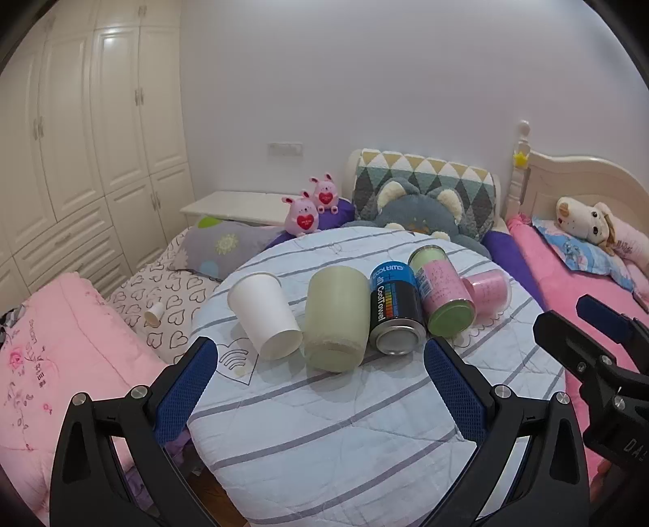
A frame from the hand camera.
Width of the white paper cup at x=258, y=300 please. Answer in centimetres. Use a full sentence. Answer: The white paper cup at x=258, y=300 has a width of 5.7 centimeters.
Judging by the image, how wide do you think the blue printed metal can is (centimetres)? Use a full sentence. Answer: The blue printed metal can has a width of 5.7 centimeters.
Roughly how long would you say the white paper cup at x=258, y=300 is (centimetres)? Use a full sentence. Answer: The maximum extent of the white paper cup at x=258, y=300 is roughly 10.2 centimeters.
